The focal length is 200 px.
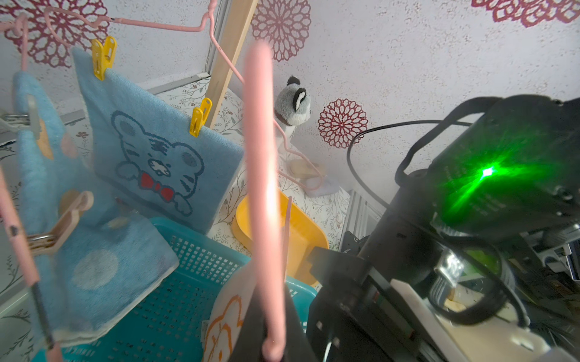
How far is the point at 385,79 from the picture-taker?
598 millimetres

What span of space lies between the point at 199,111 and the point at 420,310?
10.54 inches

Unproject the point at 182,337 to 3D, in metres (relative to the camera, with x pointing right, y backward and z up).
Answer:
(-0.154, -0.334, -0.246)

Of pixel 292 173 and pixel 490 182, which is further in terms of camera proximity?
pixel 292 173

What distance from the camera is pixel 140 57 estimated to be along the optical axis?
1.751ft

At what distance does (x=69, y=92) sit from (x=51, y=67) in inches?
2.30

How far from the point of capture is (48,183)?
18.8 centimetres

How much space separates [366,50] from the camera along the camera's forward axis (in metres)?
0.585

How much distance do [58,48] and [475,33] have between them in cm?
90.7

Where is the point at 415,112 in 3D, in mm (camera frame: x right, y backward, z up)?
(421, -608, 188)

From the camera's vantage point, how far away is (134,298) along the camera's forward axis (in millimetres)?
252

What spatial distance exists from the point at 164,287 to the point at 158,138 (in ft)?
0.801

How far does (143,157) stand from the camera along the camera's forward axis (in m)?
0.346

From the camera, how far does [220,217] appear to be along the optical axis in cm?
47.6

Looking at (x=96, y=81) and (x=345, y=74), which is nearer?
(x=96, y=81)

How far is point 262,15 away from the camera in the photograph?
0.654m

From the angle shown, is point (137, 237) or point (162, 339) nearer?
point (137, 237)

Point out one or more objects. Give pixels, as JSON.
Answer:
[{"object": "pink hanger", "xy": [260, 156]}]
